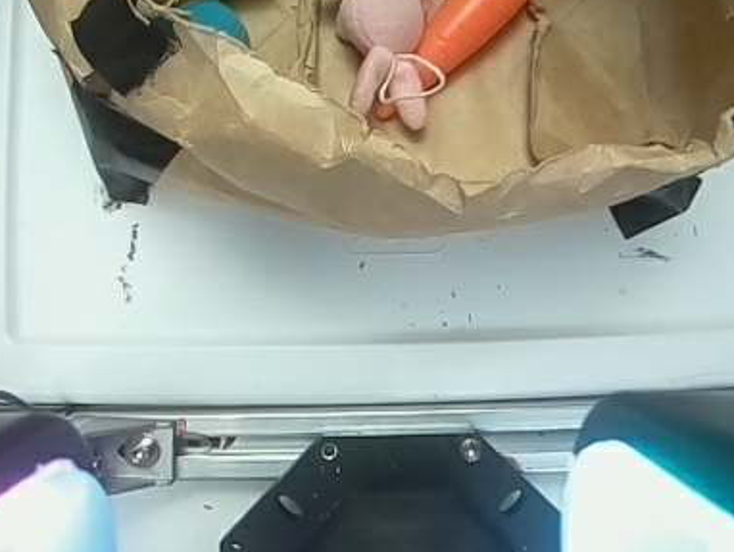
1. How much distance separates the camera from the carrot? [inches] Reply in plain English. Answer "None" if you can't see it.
It's about 10.8 inches away.
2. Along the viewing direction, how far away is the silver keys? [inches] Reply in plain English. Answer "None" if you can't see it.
None
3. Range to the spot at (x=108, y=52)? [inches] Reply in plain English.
Depth: 6.6 inches.
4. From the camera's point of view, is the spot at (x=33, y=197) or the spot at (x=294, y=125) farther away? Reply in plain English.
That's the spot at (x=33, y=197).
